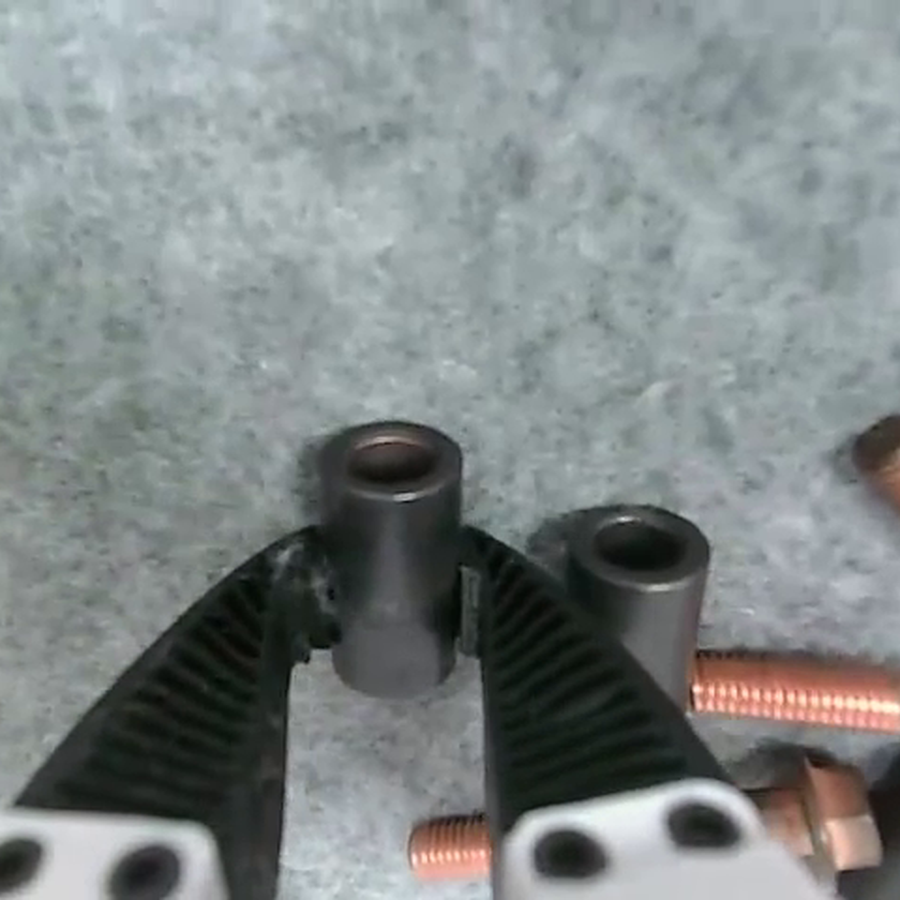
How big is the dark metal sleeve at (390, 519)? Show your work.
Physical size ≈ 3.7 cm
Edges: (390, 422), (390, 696)
Apparent size = 696 - 422 = 274 px
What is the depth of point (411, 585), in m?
0.10
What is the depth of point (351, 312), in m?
0.10
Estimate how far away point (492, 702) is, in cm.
9.5
